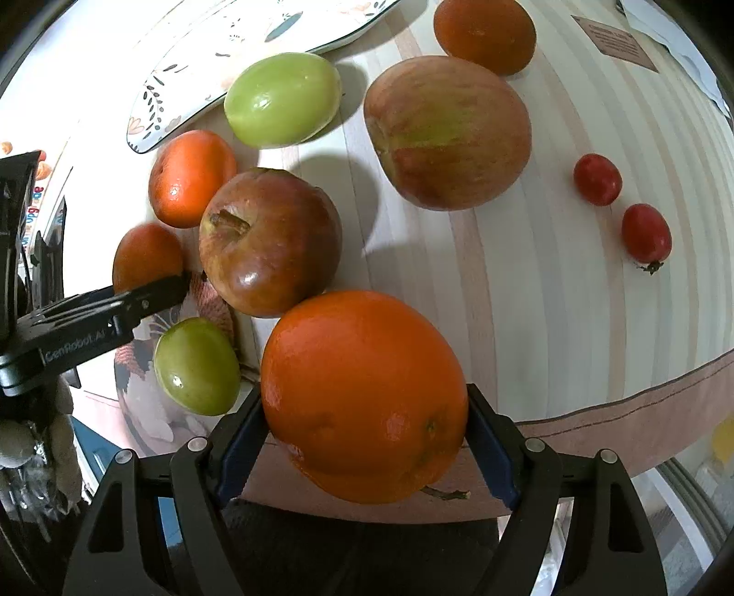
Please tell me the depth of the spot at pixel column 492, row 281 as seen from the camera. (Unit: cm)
Roughly 12.1 cm.
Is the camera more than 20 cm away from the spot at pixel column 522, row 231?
no
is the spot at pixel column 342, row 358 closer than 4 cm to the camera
no
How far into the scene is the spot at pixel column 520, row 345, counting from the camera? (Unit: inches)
Roughly 4.7 in from the viewpoint.
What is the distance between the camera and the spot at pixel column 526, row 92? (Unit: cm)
Maybe 10.0 cm.
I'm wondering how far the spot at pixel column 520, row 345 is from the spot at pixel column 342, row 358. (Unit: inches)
About 3.6 in apart.
